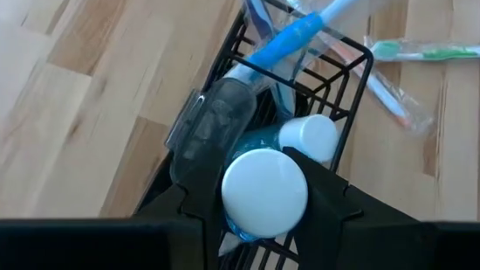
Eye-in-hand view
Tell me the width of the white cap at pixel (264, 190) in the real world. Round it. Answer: 0.02 metres
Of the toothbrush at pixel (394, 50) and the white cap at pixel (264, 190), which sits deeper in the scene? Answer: the toothbrush
